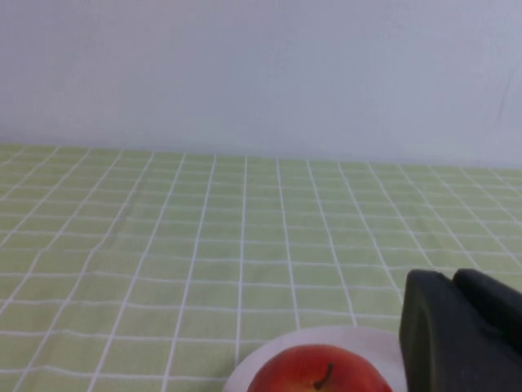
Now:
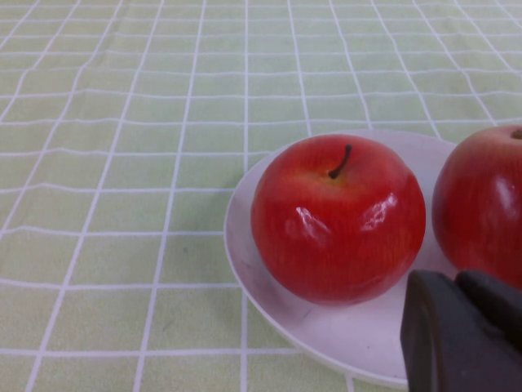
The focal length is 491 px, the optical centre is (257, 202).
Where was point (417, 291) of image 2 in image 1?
on the gripper
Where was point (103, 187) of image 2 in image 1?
[101, 372]
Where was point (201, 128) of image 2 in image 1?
[197, 314]
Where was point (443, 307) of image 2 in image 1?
on the gripper
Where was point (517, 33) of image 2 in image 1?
[483, 234]
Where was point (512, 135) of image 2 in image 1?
hidden
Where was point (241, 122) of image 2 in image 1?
[234, 309]
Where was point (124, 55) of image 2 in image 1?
[132, 239]
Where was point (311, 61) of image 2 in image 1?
[300, 252]
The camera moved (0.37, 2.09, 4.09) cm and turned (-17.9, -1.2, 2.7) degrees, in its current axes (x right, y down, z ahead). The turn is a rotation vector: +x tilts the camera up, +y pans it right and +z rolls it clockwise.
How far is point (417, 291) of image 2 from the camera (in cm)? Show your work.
Match in image 1: it moves with the camera, so can't triangulate
Depth by eye ≈ 10.4 cm
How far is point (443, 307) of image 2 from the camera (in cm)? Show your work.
Match in image 1: it moves with the camera, so can't triangulate
Depth by eye ≈ 9.1 cm
